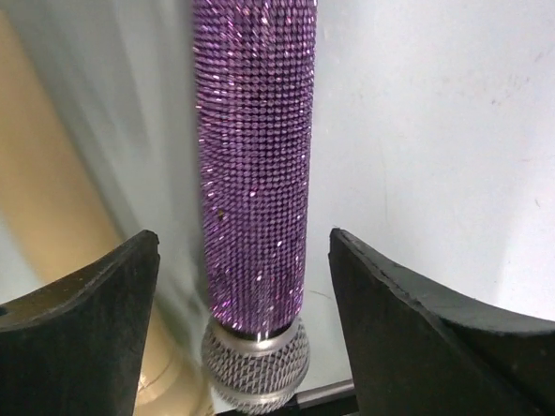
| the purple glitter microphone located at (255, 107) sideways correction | right 4 millimeters |
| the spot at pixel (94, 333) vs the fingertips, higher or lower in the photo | lower |
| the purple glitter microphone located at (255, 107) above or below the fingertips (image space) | above |
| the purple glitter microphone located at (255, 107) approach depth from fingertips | 15 millimeters |
